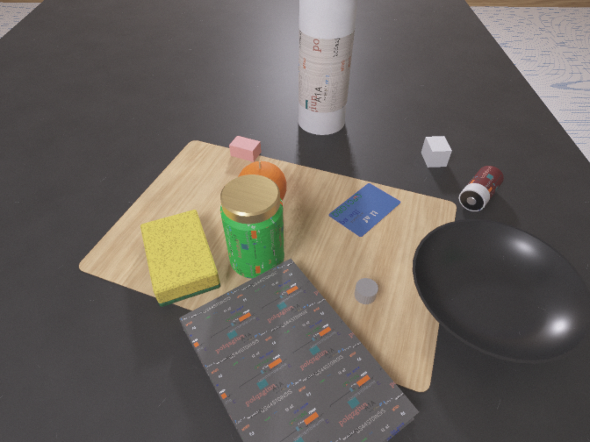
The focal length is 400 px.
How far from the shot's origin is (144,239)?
0.453 metres

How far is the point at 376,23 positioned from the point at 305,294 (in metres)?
0.757

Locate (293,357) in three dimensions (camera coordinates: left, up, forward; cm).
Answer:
(0.1, -12.5, 37.1)

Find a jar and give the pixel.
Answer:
(253, 224)

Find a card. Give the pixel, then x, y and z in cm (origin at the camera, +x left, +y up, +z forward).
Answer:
(364,210), at (-9.0, 1.4, 52.4)

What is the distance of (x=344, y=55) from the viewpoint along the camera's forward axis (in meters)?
0.552

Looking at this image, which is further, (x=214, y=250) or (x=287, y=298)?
(x=214, y=250)

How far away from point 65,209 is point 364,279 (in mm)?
395

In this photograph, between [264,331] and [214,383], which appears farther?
[264,331]

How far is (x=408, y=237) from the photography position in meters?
0.494

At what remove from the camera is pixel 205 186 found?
0.555 m

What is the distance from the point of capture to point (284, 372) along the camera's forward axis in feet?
1.185

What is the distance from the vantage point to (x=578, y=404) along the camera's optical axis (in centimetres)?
36.3

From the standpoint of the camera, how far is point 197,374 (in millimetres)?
380

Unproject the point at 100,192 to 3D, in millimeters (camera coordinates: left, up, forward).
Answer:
(265, 39, 548)

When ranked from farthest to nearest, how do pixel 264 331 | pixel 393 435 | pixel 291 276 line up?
pixel 291 276 > pixel 264 331 > pixel 393 435

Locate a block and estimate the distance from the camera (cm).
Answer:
[435, 152], 56.4 cm

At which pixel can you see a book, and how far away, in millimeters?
[293,365], 366 millimeters

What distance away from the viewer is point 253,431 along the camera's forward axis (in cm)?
32.8

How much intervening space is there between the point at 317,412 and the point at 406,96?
0.561 metres

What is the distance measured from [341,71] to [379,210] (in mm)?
205
